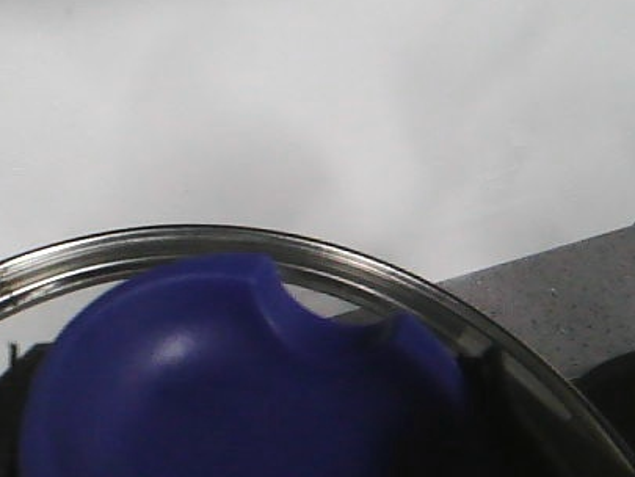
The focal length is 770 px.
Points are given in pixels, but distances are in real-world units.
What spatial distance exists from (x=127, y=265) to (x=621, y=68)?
398 mm

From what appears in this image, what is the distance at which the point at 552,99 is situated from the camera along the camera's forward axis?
0.476 m

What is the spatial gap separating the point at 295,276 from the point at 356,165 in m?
0.245

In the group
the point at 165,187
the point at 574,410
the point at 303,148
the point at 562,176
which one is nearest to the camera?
the point at 574,410

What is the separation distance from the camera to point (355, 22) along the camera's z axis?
37.8 centimetres

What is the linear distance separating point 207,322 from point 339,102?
312 mm

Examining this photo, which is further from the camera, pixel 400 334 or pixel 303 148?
pixel 303 148

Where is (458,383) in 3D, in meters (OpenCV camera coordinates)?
(0.017, 0.018, 0.100)

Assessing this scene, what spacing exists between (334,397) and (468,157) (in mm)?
390

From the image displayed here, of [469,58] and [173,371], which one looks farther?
[469,58]

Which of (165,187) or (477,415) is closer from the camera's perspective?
(477,415)

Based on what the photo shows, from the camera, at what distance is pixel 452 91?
434 millimetres

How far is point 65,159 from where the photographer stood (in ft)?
1.139

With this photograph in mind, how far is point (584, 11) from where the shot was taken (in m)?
0.444

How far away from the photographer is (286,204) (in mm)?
428

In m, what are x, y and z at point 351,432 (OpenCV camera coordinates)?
(0.004, 0.024, 0.098)

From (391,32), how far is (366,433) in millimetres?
322

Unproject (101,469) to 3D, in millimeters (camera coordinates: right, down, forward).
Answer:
(-25, 26, 89)

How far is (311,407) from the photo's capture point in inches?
3.90

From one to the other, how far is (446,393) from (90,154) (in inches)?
11.31

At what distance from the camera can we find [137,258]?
0.185 m

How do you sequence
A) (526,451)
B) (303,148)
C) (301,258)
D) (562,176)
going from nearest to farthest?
1. (526,451)
2. (301,258)
3. (303,148)
4. (562,176)

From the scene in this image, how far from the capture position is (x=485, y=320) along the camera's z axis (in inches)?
7.85
